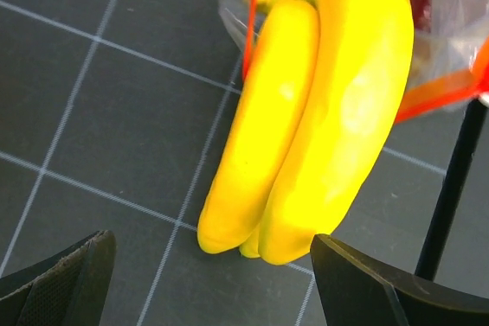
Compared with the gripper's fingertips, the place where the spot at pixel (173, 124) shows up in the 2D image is higher.
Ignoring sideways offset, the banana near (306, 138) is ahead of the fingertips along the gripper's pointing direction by 1.2 inches.
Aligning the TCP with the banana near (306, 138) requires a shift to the right.
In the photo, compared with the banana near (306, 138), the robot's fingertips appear lower.
